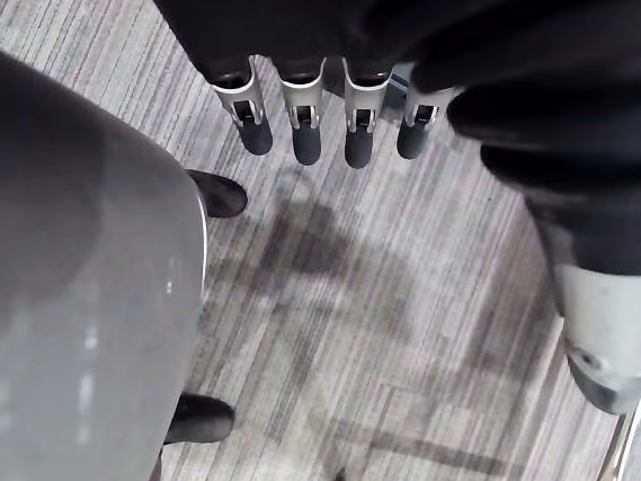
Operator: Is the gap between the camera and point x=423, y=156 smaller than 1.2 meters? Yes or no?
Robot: Yes
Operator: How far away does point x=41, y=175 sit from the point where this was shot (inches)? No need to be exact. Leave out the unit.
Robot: 4
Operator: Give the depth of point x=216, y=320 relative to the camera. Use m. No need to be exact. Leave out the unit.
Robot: 0.56
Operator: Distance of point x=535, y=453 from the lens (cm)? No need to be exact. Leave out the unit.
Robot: 66
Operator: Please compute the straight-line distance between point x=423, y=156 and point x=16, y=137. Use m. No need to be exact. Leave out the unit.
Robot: 0.58
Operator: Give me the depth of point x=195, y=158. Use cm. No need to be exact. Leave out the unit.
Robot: 55
